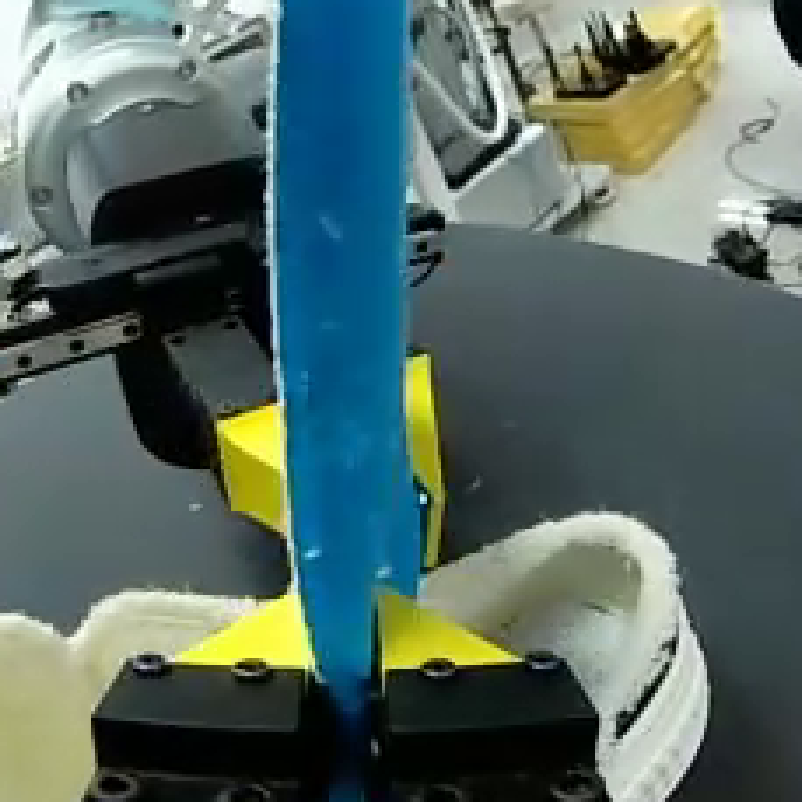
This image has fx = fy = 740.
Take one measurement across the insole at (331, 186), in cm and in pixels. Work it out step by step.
Physical size ≈ 1.2 cm
Edges: (270, 187), (403, 186)
Size in pixels = √((403 − 270)² + (187 − 186)²) = 133 px
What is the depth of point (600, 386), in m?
0.29
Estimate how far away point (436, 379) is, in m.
0.34
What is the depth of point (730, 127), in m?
2.06
